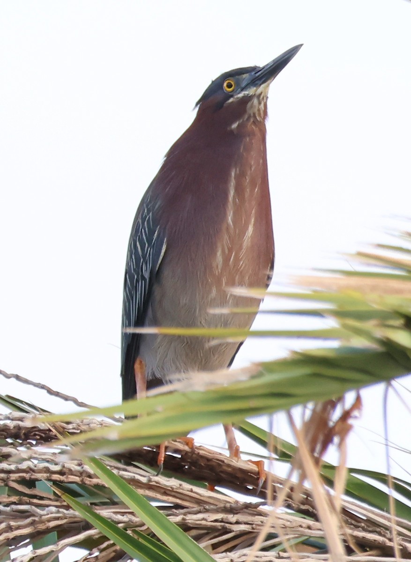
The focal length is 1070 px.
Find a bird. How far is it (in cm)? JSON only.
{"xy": [202, 236], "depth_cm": 83.7}
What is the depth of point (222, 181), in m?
0.852
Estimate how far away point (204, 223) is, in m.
0.838
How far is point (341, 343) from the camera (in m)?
0.407
